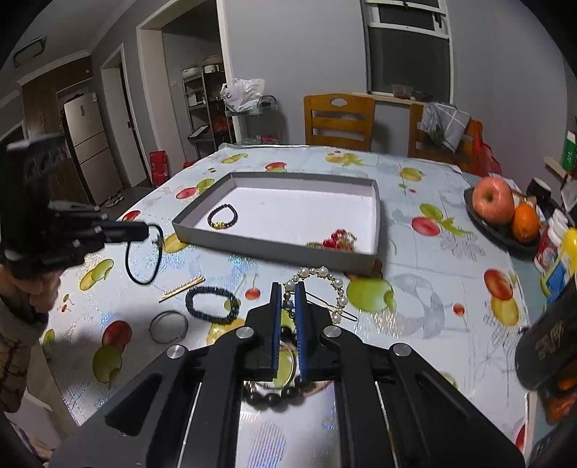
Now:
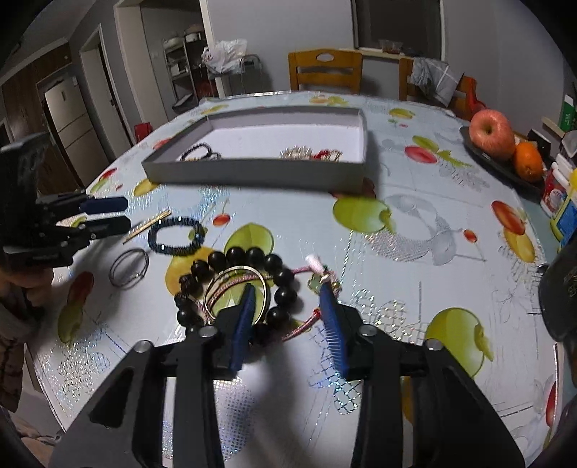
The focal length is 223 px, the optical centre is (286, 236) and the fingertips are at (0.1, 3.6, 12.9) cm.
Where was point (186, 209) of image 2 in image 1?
[219, 278]
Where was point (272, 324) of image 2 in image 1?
[298, 385]
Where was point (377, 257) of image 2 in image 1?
[379, 333]
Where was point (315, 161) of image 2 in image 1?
[334, 251]
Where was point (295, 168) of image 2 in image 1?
[316, 254]
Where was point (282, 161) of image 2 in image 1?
[305, 248]
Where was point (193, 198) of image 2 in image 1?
[224, 267]
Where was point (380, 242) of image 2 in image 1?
[382, 320]
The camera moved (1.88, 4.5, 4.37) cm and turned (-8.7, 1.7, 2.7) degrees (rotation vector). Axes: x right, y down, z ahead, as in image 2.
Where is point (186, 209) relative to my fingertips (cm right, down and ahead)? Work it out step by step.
Same point in image 1: (219, 278)
Lens distortion: too large to triangulate
Depth by eye ≈ 22.5 cm
Right of the camera ≈ -10.8 cm
Down from the camera ≈ -2.9 cm
Offset = (right, down, depth) − fingertips = (-10.8, -2.9, 22.5) − (0.1, 3.6, 12.9) = (-10.9, -6.5, 9.6) cm
Would the fingertips close on that exact spot? no
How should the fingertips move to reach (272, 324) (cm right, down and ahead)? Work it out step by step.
Same point in image 1: (298, 385)
Lens distortion: too large to triangulate
Depth by eye ≈ 12.3 cm
Right of the camera ≈ -0.8 cm
Down from the camera ≈ 5.2 cm
Offset = (right, down, depth) − fingertips = (-0.8, 5.2, 12.3) − (0.1, 3.6, 12.9) = (-0.9, 1.6, -0.6) cm
Would the fingertips close on that exact spot? maybe
